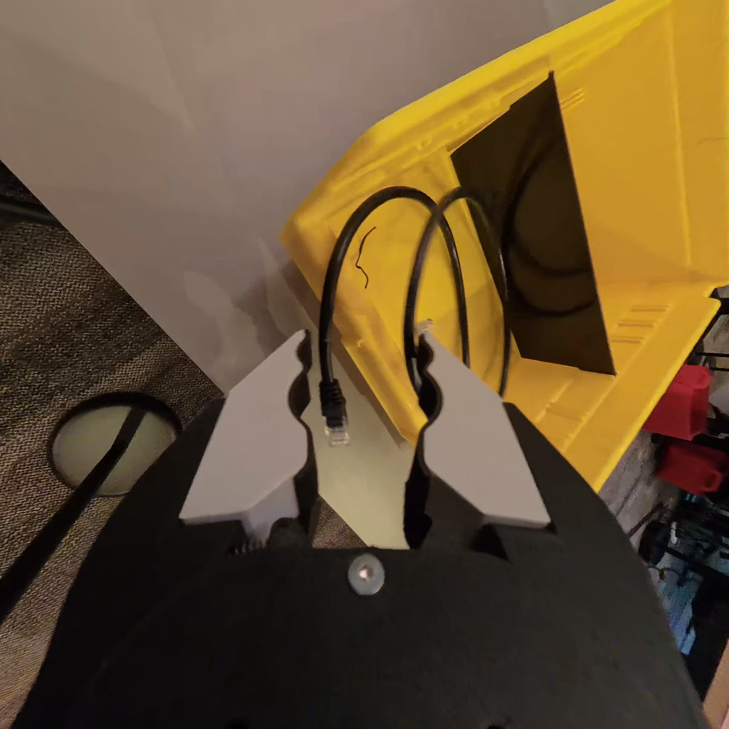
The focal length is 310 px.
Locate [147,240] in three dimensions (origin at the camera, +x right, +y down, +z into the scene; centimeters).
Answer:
(-10.3, -5.9, 14.6)

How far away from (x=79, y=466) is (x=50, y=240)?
47.9 centimetres

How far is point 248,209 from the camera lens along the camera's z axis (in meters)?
0.165

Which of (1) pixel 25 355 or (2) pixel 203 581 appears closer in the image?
(2) pixel 203 581

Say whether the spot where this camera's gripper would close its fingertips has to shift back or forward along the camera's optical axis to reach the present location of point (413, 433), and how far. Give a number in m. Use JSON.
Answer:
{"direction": "forward", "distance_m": 0.031}

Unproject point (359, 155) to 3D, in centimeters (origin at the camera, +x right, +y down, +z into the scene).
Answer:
(-0.2, -6.4, 9.4)

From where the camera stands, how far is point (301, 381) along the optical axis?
102 millimetres

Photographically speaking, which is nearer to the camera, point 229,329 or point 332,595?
point 332,595

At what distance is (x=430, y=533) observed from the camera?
6.4 cm

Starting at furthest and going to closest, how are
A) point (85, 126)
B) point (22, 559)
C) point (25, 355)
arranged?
point (25, 355) → point (22, 559) → point (85, 126)

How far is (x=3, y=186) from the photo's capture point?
576mm

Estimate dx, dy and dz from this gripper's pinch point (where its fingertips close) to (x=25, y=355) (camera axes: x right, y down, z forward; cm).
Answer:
(-70.0, -0.3, 47.9)

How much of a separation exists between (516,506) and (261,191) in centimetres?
18.3

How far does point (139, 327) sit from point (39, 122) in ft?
2.363

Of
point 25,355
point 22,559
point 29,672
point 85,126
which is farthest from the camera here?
point 29,672

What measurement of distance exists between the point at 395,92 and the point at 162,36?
12.8 cm

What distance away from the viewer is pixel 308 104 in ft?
0.564

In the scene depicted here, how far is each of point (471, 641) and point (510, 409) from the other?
0.060m

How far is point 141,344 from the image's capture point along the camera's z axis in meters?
0.728

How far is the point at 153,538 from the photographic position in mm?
58

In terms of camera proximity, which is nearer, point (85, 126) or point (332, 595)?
point (332, 595)

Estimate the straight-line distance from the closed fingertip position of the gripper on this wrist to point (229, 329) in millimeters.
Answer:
76

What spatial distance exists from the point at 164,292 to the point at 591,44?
25.3cm

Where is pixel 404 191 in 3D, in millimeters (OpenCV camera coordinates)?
(21, -90, 160)

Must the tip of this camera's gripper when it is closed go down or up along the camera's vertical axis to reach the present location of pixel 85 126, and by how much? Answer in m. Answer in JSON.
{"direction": "up", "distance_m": 0.086}

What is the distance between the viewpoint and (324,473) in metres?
0.209

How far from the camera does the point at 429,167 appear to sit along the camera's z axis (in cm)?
21.1
